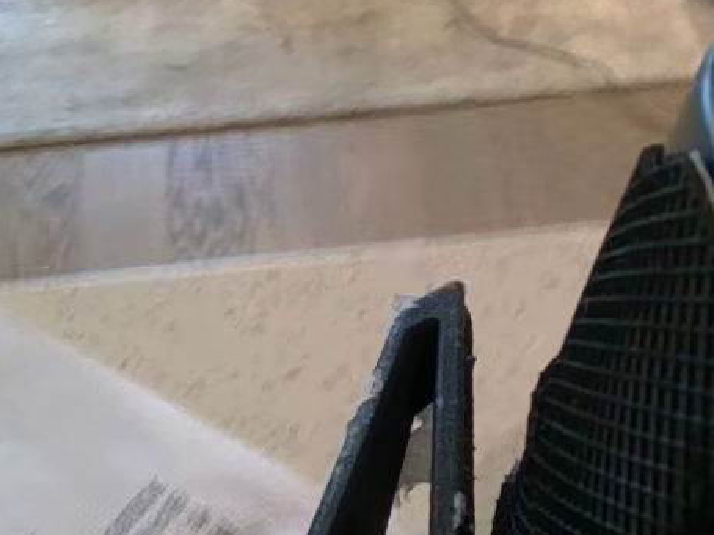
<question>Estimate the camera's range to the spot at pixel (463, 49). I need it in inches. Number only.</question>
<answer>70.0</answer>
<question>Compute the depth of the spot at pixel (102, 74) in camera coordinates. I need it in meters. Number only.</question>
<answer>1.802</answer>
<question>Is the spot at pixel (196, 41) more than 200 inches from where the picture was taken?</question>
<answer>no</answer>
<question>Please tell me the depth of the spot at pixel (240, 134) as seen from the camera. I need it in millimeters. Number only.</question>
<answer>1674</answer>
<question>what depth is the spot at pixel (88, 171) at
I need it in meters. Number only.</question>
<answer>1.646</answer>
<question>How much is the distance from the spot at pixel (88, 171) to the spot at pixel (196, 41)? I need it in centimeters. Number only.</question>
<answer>34.3</answer>
